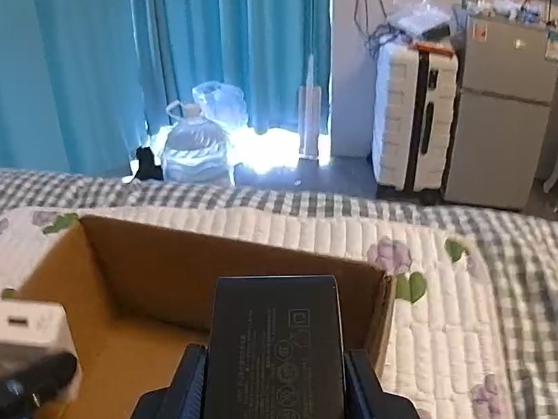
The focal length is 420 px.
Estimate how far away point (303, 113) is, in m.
2.013
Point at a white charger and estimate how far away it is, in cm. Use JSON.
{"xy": [16, 333], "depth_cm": 17.6}
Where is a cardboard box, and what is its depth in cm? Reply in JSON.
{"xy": [134, 289], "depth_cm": 32.1}
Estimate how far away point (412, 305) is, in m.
0.342
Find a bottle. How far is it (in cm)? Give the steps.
Location: (195, 153)
Edges: (166, 140), (228, 145)
Size in the image = √((228 − 166)² + (145 − 140)²) = 62 px
Real size ≈ 22.7 cm
Distance from the camera = focal length × real size ÷ size in the image = 420 × 22.7 ÷ 62 = 153.8 cm
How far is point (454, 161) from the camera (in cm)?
157.8
